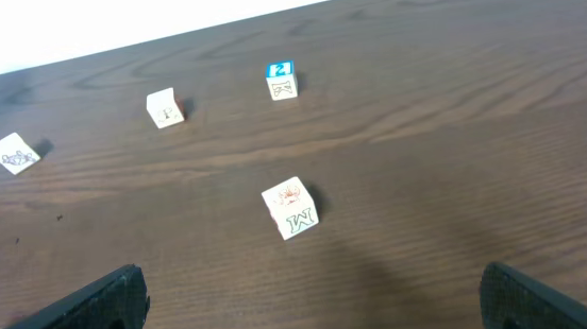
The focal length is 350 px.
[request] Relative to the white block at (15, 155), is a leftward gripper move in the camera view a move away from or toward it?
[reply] toward
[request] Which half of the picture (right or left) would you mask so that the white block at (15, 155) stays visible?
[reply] right
